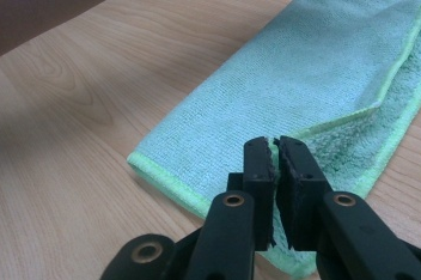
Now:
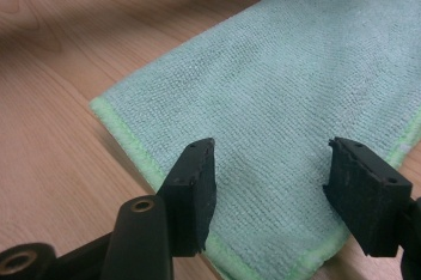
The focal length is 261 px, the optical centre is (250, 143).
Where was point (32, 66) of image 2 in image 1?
[88, 140]
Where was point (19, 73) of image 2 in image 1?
[77, 147]
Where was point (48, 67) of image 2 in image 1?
[102, 141]
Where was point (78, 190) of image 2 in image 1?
hidden
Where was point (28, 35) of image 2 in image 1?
[83, 110]
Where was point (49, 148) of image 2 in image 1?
[107, 225]
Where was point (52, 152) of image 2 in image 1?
[109, 229]
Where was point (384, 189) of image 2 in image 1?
on the gripper
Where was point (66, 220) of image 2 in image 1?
out of view
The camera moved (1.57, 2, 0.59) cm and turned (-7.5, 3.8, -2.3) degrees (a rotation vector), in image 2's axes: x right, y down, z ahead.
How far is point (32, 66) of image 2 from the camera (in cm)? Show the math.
Same point in image 1: (88, 140)
Lens distortion: small
Corrected for the turn = (88, 140) rotated by (7.5, -3.8, 2.3) degrees = (62, 97)
Disparity in y = 97 − 66 = 31 px
Pixels from centre = 97 − 143 = -46 px
Depth = (focal length × move down − pixels from centre × move ahead) ÷ disparity = (261 × 2 − (-46) × 0.59) ÷ 31 = (522 − (-27.14)) ÷ 31 = 549.14 ÷ 31 = 17.7 cm
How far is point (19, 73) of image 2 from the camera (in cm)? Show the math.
Same point in image 1: (77, 147)
Lens distortion: small
Corrected for the turn = (77, 147) rotated by (7.5, -3.8, 2.3) degrees = (50, 104)
Disparity in x = 50 − 19 = 31 px
Pixels from centre = 50 − 250 = -200 px
Depth = (focal length × move right − pixels from centre × move ahead) ÷ disparity = (261 × 1.57 − (-200) × 0.59) ÷ 31 = (409.77 − (-118)) ÷ 31 = 527.77 ÷ 31 = 17.0 cm
